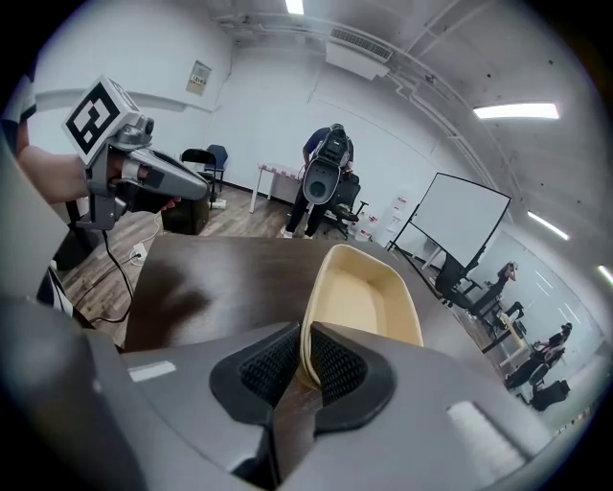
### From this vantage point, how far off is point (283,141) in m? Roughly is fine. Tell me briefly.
Around 2.4 m.

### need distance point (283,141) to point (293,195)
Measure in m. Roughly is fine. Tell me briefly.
About 1.1 m, straight-line.

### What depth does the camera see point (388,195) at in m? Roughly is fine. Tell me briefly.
The camera is 2.8 m from point (388,195).

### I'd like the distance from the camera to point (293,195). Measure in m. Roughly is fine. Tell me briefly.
The camera is 2.9 m from point (293,195).

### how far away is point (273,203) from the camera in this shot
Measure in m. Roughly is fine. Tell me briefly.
That's 2.8 m.

